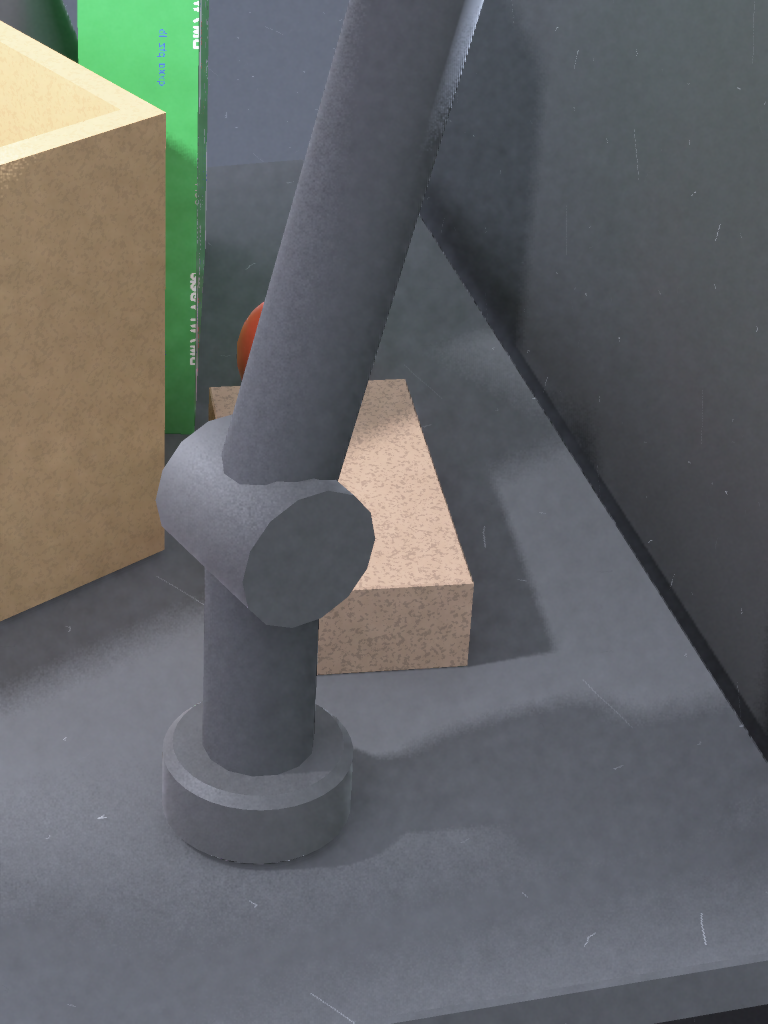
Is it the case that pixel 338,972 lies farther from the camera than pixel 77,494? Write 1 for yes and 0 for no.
0
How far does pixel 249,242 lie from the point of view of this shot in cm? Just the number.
148.8
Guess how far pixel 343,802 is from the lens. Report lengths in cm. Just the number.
105.4
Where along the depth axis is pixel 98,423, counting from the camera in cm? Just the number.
115.8
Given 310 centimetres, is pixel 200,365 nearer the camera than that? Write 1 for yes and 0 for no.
1
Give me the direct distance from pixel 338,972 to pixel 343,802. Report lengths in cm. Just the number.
8.1
